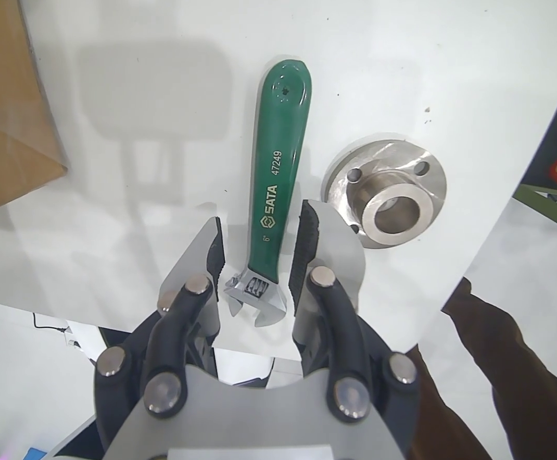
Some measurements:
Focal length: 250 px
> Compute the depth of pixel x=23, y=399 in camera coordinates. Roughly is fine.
156 cm.
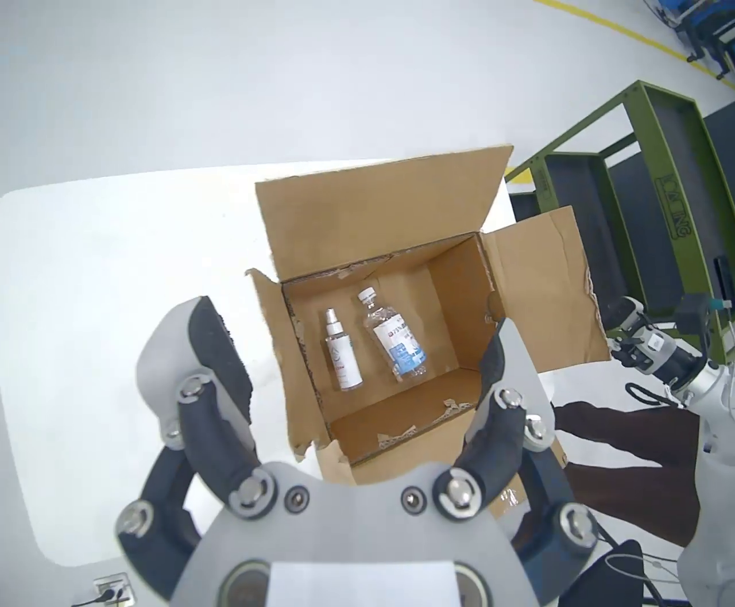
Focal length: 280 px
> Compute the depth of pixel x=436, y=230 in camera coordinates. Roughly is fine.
37 cm.
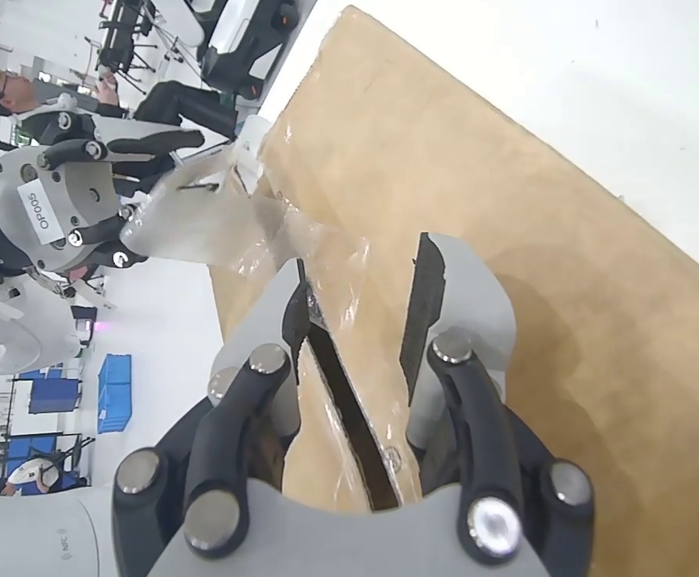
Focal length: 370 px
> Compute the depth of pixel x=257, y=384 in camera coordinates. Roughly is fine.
8 cm.
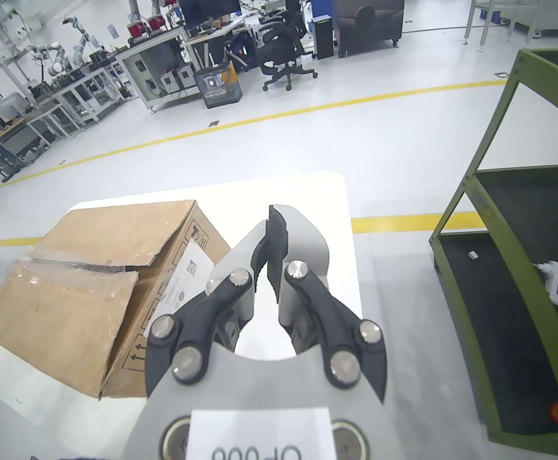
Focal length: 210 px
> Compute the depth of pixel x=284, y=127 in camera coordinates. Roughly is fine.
194 cm.
